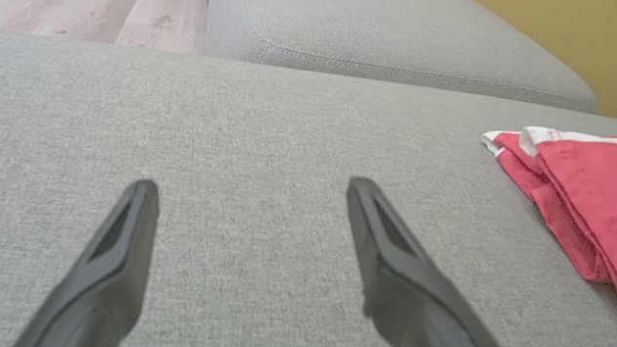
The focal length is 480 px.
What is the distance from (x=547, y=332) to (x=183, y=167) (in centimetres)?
19.0

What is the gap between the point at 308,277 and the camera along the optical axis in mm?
214

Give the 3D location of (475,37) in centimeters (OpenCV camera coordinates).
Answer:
(24.8, -20.4, 74.2)

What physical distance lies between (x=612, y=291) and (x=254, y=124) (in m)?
0.22

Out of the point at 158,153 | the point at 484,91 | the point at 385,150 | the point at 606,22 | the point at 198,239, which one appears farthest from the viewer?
the point at 606,22

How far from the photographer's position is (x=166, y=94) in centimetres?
32.0

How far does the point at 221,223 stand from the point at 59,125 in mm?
118

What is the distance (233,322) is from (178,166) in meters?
0.10

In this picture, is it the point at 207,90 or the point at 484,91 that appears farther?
the point at 484,91

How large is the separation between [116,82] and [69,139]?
0.276ft

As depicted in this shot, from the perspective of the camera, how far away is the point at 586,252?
0.881 feet

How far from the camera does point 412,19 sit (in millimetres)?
735

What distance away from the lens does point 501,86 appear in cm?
67.9

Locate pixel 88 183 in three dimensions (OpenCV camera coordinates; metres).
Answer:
(-0.108, 0.005, 0.224)

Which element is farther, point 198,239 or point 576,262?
point 576,262

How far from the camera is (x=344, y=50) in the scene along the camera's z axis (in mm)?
625

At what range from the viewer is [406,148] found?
1.081 ft

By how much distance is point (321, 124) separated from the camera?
33.1 cm

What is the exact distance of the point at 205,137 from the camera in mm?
283

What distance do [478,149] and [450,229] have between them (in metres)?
0.11

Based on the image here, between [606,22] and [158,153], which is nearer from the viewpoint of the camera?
[158,153]

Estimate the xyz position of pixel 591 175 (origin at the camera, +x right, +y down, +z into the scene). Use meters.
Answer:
(0.156, 0.001, 0.283)

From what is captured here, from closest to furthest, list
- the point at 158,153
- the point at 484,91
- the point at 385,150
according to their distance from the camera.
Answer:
the point at 158,153 < the point at 385,150 < the point at 484,91
